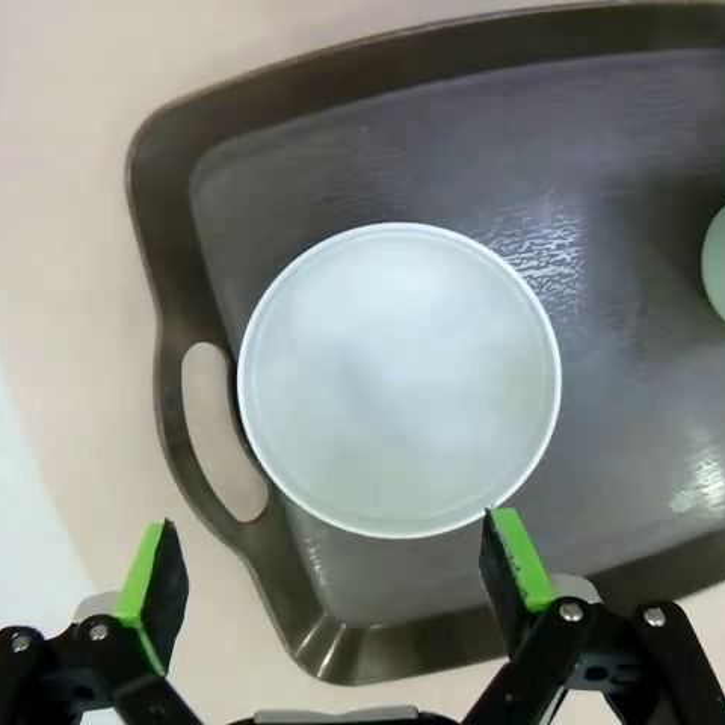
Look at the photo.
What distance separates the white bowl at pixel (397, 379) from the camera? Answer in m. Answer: Depth: 0.22 metres.
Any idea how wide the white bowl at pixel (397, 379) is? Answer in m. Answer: The white bowl at pixel (397, 379): about 0.12 metres.
